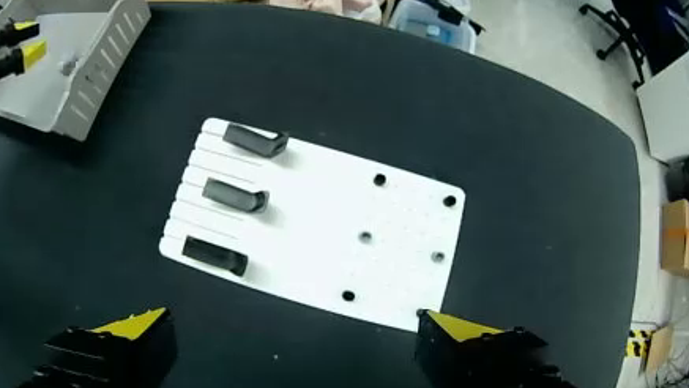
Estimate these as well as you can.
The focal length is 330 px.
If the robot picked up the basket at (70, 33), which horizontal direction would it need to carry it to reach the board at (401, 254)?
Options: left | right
right
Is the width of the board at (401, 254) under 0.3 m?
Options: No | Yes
Yes
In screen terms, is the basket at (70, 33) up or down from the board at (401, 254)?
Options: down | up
up
